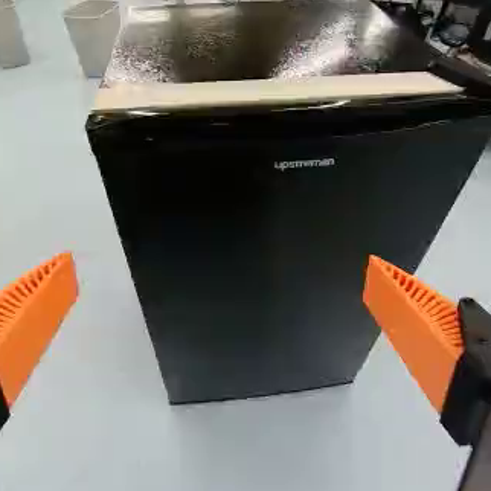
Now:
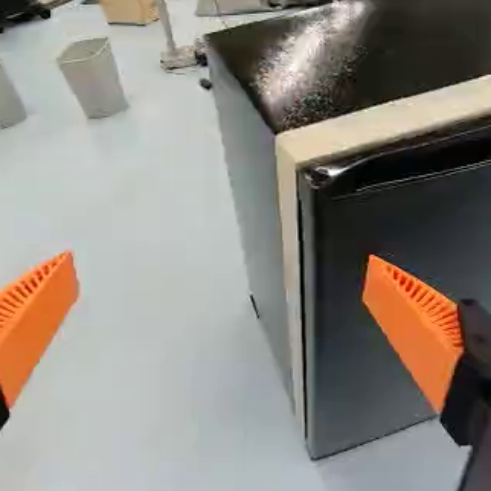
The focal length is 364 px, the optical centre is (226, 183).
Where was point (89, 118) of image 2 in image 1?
[85, 75]
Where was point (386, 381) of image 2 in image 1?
[220, 338]
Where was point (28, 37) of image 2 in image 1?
out of view
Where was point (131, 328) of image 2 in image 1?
hidden
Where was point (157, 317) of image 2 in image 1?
[83, 262]
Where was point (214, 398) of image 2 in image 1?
[106, 338]
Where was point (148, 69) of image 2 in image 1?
hidden
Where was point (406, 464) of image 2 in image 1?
[248, 426]
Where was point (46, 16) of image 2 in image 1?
out of view
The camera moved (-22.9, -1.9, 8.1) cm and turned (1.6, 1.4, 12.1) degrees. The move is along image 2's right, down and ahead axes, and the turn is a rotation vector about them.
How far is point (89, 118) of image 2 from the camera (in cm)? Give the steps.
In image 1: (85, 75)
Lens distortion: small
With the camera's turn undone = (85, 75) rotated by (-1.6, -1.4, -12.1) degrees = (57, 118)
Disparity in x = 57 − 89 = -32 px
Pixels from centre = 57 − 226 = -169 px
Depth = (focal length × move right − pixels from centre × move ahead) ÷ disparity = (364 × (-22.9) − (-169) × 8.1) ÷ (-32) = (-8335.6 − (-1368.9)) ÷ (-32) = -6966.7 ÷ (-32) = 217.7 cm
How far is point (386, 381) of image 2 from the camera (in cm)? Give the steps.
In image 1: (220, 338)
Lens distortion: small
With the camera's turn undone = (220, 338) rotated by (-1.6, -1.4, -12.1) degrees = (245, 349)
Disparity in x = 245 − 386 = -141 px
Pixels from centre = 245 − 226 = 19 px
Depth = (focal length × move right − pixels from centre × move ahead) ÷ disparity = (364 × (-22.9) − 19 × 8.1) ÷ (-141) = (-8335.6 − 153.9) ÷ (-141) = -8489.5 ÷ (-141) = 60.2 cm
